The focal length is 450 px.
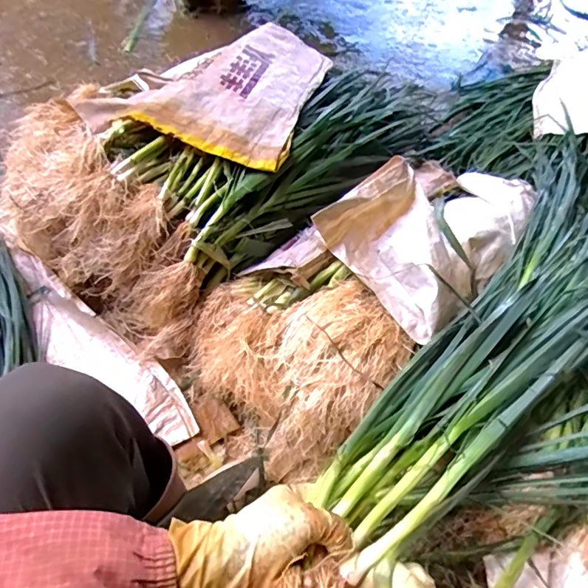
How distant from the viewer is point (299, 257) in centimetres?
70.3

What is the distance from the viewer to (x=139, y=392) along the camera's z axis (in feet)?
2.417

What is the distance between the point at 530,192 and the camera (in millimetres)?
878

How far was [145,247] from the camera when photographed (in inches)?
27.49

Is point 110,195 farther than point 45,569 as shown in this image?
Yes

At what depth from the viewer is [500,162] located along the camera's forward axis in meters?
1.060

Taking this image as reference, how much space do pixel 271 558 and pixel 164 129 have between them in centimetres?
65.0

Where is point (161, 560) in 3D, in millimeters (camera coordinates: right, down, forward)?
(-87, 175, 295)

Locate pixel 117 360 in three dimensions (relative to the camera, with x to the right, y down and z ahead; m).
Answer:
(-0.307, 0.115, 0.781)

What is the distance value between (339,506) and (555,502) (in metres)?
0.234

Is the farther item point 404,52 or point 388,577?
point 404,52

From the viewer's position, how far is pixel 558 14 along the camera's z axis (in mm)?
1856

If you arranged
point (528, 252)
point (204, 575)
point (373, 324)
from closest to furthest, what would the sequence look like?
1. point (204, 575)
2. point (373, 324)
3. point (528, 252)

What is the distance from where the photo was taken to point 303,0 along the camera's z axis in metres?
1.719

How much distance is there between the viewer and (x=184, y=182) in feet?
2.437

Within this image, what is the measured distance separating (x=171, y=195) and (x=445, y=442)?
0.539m

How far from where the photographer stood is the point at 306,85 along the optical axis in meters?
0.925

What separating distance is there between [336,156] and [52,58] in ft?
3.566

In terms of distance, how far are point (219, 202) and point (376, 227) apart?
0.278 m

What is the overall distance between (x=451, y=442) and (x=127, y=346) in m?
0.551

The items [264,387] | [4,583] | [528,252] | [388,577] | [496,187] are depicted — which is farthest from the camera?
[496,187]

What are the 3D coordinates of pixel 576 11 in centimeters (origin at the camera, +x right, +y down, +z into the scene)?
(119.1, -119.1, 189.8)

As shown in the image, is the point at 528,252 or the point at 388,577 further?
the point at 528,252
